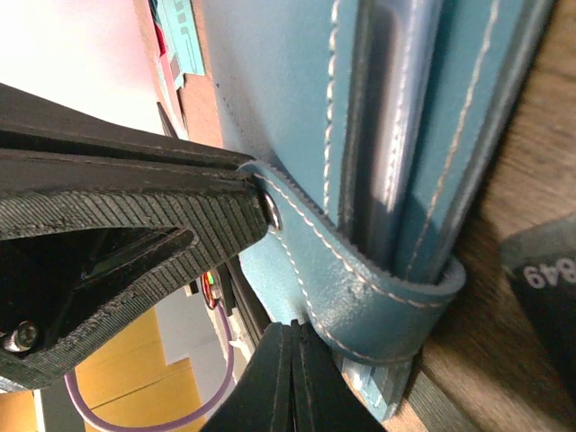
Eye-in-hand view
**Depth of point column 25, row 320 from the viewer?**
About 8.2 centimeters from the camera.

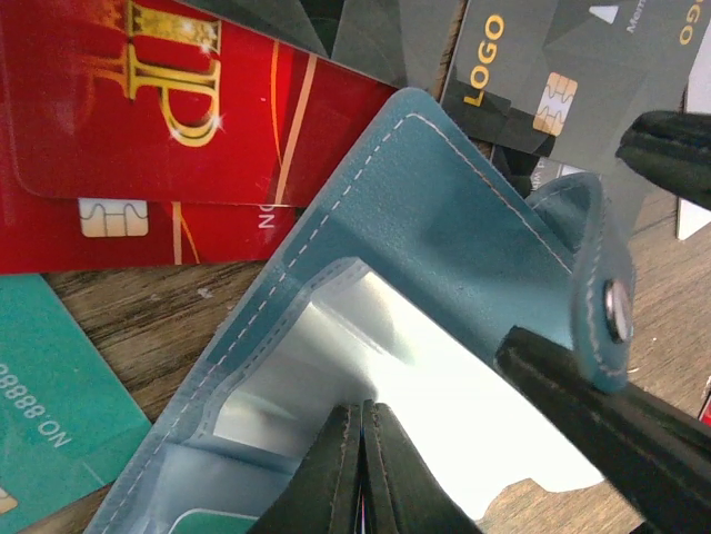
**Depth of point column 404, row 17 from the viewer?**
About 6.7 centimeters from the camera.

